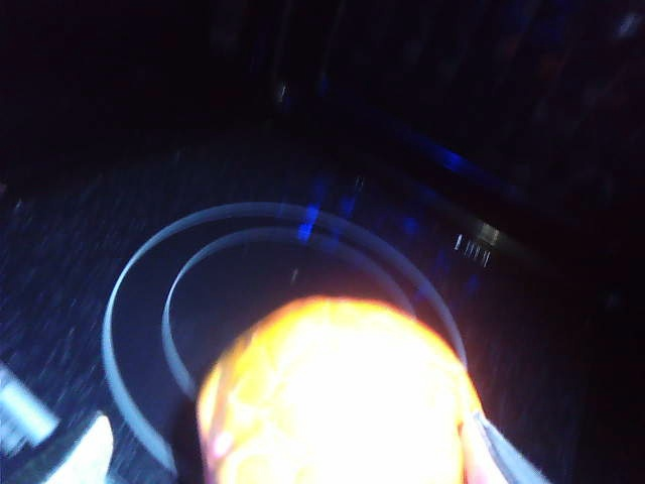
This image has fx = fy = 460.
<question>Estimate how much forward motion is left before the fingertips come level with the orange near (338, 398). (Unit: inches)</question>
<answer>0.2in</answer>
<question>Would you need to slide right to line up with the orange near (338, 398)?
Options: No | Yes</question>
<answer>Yes</answer>
